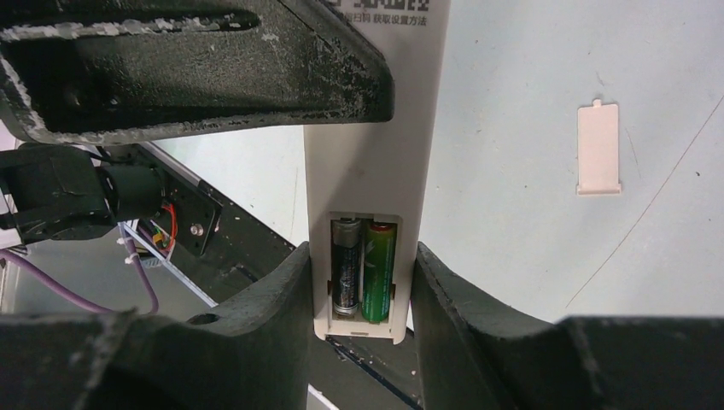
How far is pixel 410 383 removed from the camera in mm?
336

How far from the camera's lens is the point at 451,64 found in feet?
0.941

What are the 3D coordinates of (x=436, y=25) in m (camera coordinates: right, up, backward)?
(0.017, 0.042, -0.085)

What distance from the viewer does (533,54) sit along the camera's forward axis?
0.262m

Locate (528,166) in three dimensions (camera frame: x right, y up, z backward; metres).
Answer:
(0.122, 0.030, -0.273)

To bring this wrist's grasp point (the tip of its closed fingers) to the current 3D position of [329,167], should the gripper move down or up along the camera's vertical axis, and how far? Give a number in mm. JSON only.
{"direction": "up", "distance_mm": 28}

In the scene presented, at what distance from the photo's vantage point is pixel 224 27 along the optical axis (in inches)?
3.08

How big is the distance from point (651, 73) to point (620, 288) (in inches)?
5.74

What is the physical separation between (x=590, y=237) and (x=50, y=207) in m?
0.432

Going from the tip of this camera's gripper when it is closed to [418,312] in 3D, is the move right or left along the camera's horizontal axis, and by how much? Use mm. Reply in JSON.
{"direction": "right", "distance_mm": 18}

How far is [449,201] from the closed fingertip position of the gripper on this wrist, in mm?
168

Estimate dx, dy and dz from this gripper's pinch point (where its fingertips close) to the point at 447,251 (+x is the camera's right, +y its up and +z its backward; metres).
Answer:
(0.070, -0.021, -0.158)

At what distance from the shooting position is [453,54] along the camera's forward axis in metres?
0.285

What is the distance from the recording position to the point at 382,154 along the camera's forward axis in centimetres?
10.3

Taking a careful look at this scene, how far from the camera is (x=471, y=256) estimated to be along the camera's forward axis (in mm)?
300

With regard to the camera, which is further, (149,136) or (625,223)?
(625,223)

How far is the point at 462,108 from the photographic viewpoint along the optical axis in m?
0.287

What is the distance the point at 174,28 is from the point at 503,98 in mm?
248

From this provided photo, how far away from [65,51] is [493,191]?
0.872 ft

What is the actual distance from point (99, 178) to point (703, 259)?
0.492 meters

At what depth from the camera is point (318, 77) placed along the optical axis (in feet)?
0.274

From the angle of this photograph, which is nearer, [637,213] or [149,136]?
[149,136]

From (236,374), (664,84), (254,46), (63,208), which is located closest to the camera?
(236,374)

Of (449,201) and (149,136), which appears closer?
(149,136)

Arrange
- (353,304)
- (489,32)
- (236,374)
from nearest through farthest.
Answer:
(236,374)
(353,304)
(489,32)

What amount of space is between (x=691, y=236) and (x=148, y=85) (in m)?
0.309

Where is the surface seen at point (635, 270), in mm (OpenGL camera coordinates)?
(189, -44, -253)
